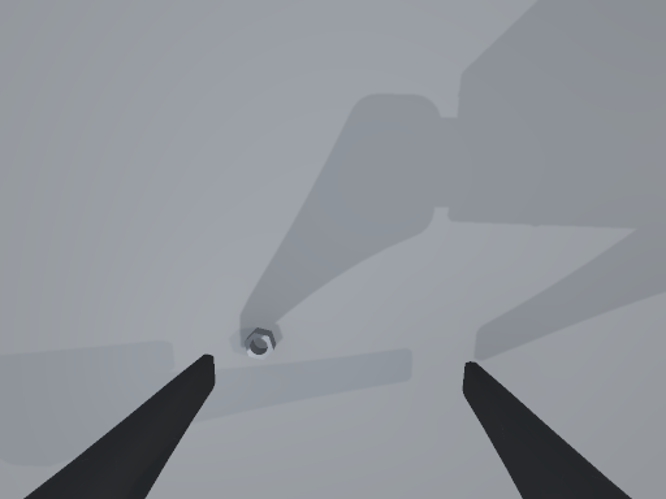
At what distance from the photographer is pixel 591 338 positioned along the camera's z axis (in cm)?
12.7

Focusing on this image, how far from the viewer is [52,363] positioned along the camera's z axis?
0.463ft

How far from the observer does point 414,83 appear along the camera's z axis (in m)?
0.115

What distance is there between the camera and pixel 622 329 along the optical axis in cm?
12.6

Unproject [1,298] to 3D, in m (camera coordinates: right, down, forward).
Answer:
(-0.127, 0.019, 0.137)

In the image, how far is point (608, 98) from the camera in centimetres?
11.2

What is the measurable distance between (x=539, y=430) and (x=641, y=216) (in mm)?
84

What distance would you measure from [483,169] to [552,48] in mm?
41

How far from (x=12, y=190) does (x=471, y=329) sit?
17.3 cm

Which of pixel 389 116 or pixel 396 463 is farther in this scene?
pixel 396 463

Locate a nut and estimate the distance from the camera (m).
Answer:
(260, 351), 0.132 m

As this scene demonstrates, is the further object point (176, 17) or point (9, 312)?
point (9, 312)

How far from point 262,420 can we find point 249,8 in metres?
0.147

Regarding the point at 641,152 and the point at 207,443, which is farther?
the point at 207,443

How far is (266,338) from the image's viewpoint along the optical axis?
0.422 ft

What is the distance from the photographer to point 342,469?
5.63 inches

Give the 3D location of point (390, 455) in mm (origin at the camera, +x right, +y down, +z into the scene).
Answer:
(23, 81, 141)

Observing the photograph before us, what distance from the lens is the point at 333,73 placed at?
115mm
